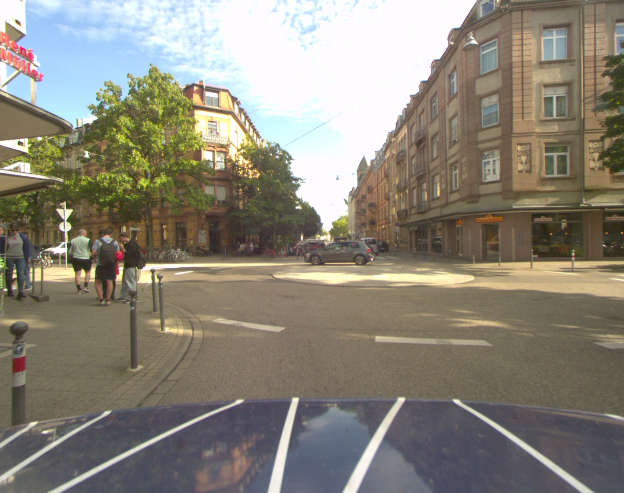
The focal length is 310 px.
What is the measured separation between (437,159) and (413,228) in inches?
323

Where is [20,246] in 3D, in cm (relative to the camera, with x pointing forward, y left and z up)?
(695, 682, 0)

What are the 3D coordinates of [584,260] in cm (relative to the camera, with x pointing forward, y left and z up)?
(1938, -1596, -81)

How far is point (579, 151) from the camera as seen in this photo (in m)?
19.4

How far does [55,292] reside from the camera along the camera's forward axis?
367 inches

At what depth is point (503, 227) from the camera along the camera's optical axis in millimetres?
20011

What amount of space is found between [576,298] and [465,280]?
3.30m

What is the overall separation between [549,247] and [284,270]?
18849mm

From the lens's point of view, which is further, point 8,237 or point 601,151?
point 601,151

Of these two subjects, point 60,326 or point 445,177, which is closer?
point 60,326

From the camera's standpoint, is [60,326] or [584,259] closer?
[60,326]

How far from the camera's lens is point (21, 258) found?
7.01 meters

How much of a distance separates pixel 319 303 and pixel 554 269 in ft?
46.3

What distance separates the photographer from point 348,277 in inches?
471

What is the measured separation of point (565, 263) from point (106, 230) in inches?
1843

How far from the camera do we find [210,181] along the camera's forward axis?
92.5ft

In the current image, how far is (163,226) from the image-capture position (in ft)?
115

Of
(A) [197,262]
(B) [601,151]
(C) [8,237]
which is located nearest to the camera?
(C) [8,237]

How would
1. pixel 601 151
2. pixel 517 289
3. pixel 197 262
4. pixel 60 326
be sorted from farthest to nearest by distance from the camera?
1. pixel 197 262
2. pixel 601 151
3. pixel 517 289
4. pixel 60 326

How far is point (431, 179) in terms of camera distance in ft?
96.6

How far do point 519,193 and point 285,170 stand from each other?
659 inches

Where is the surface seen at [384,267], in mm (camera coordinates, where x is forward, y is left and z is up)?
(16927, -3780, -1093)

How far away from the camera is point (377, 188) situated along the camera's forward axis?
58854 millimetres
